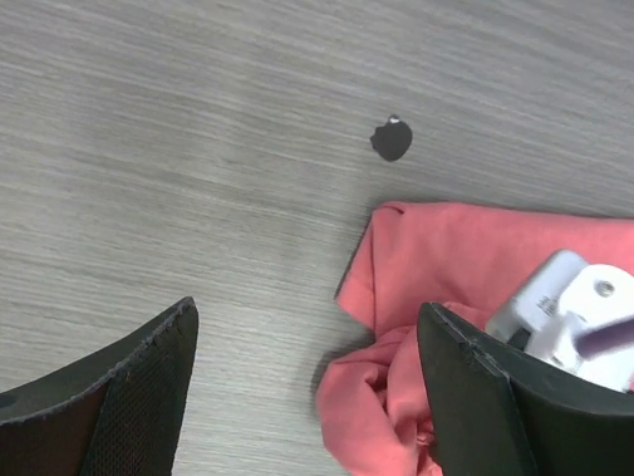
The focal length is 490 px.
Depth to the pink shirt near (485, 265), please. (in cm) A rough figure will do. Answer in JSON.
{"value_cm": 32}

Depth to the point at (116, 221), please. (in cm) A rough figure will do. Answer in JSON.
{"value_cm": 30}

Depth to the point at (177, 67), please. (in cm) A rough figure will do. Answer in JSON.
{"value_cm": 30}

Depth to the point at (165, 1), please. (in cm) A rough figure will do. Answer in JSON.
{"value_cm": 29}

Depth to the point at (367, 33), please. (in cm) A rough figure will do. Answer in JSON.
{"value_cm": 32}

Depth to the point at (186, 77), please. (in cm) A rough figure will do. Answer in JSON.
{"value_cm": 30}

